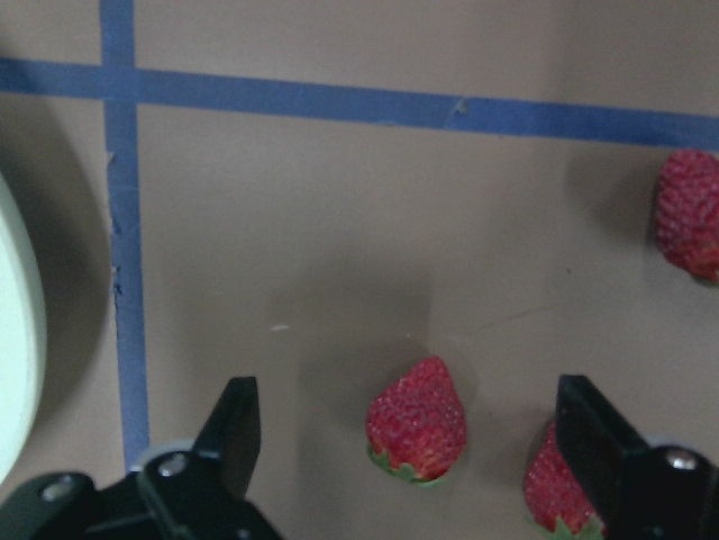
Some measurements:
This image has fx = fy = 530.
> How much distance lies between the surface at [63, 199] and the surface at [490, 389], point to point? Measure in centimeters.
15.0cm.
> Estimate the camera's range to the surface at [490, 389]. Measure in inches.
7.0in.
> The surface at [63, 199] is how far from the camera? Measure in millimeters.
162mm.
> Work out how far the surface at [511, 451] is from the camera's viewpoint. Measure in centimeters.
18.5cm.
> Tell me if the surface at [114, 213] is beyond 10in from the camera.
No.
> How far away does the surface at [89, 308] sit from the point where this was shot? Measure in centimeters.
17.2cm.
